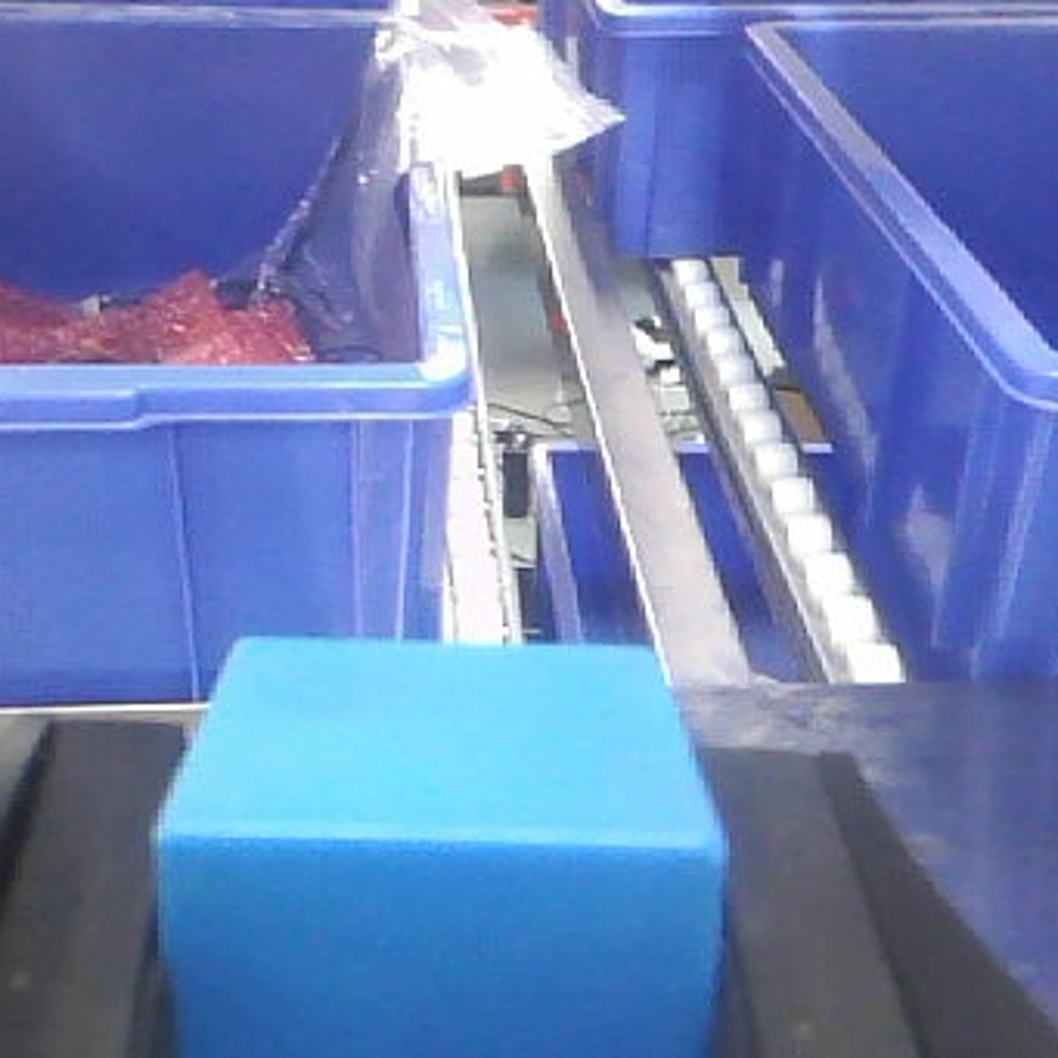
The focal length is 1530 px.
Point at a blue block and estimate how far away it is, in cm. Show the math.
Position in the image: (445, 854)
Opposite edges: (173, 970), (716, 978)
Size in the image = √((716 − 173)² + (978 − 970)²) = 543 px
Actual size ≈ 3.3 cm
Distance = focal length × actual size / size in the image = 1530 × 3.3 / 543 = 9.3 cm
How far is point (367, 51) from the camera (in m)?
0.959
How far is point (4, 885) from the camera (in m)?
0.097
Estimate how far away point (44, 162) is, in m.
0.974
